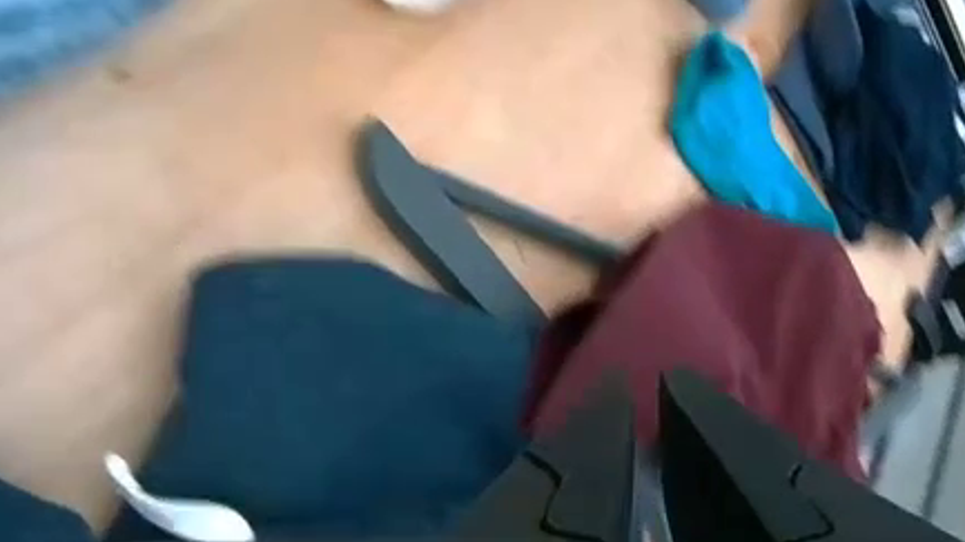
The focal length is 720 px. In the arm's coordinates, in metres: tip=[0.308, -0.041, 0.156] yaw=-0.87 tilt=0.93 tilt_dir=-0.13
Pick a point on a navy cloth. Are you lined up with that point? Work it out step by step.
Navy cloth: at (346, 389)
Going straight down, the gripper lands at: (269, 405)
Error right in the image ≈ 0.024 m
Error up in the image ≈ 0.006 m
Image right, in the arm's axes = (cos(yaw), sin(yaw)) = (cos(-0.87), sin(-0.87)) = (0.645, -0.764)
Image up, in the arm's axes = (-sin(yaw), cos(yaw)) = (0.764, 0.645)
Move = error right × image right + error up × image up = 0.024 × (0.645, -0.764) + 0.006 × (0.764, 0.645) = (0.020, -0.014) m
Goal = tip + move = (0.308, -0.041) + (0.020, -0.014) = (0.328, -0.055) m
Distance to move = √(0.020² + (-0.014)²) = 0.024 m
Lined up (within 0.02 m)? 0.024 ≥ 0.02, so no
